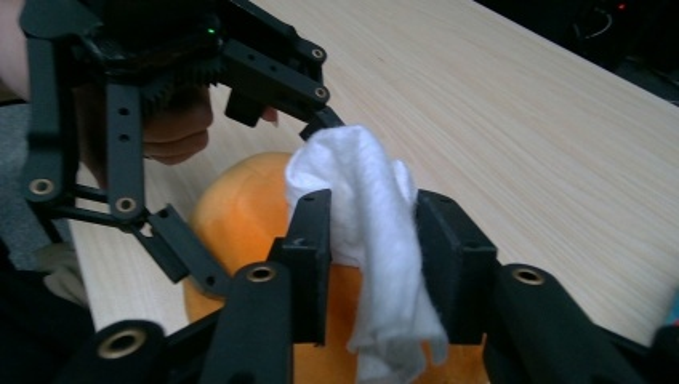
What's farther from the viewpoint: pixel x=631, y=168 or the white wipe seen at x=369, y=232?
pixel x=631, y=168
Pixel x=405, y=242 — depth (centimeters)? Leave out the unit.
7.8
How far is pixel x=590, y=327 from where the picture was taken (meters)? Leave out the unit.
0.053
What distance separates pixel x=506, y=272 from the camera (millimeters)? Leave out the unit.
67
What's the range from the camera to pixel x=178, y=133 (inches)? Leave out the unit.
6.7
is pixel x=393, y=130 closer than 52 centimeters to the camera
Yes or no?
yes
